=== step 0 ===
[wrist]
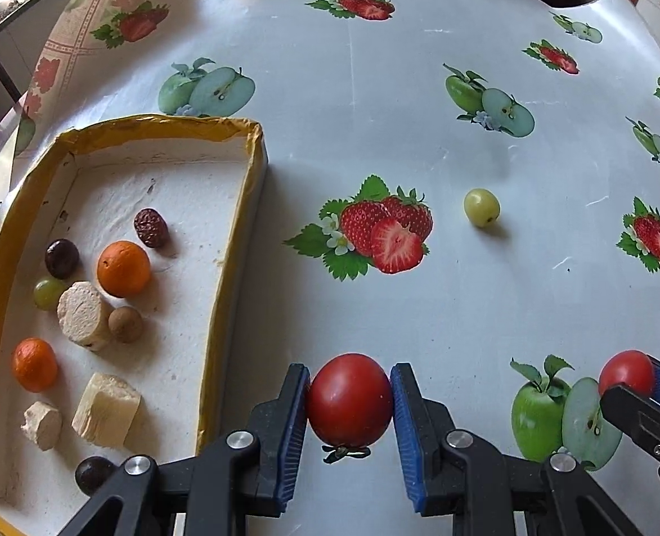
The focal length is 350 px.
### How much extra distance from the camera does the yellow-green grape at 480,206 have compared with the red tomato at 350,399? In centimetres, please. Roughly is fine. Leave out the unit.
11

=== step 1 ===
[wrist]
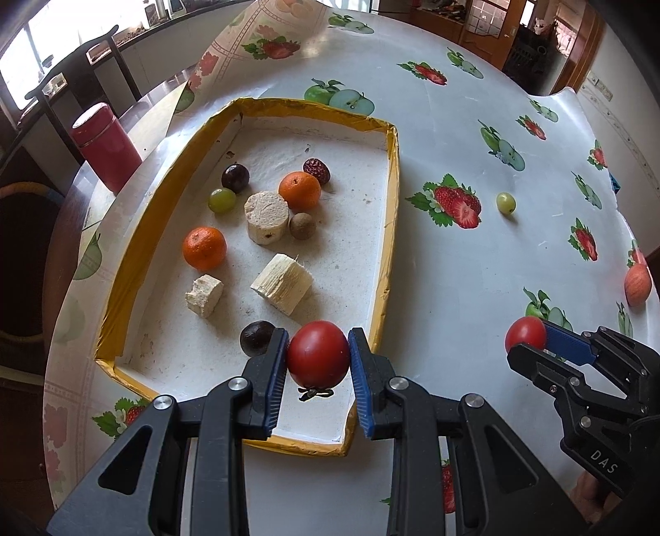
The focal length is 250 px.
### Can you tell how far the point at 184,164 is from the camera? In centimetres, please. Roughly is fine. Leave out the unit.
20

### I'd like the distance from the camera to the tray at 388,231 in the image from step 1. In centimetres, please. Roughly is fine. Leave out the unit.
18

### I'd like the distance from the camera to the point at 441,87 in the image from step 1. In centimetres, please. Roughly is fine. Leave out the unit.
29

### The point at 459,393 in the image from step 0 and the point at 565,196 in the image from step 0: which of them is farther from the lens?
point at 565,196 in the image from step 0

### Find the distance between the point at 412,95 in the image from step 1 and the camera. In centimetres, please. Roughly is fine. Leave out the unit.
28

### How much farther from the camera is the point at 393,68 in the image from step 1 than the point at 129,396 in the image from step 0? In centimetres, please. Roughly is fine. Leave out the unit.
13

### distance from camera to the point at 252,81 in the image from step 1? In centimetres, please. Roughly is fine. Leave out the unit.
29

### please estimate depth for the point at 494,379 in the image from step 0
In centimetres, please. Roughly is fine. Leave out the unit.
17

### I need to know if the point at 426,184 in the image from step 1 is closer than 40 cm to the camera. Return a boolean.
true

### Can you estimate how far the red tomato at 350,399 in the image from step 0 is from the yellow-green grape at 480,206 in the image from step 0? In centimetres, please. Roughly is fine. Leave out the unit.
16

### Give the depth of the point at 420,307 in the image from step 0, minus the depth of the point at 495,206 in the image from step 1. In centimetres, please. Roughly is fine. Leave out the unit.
-4

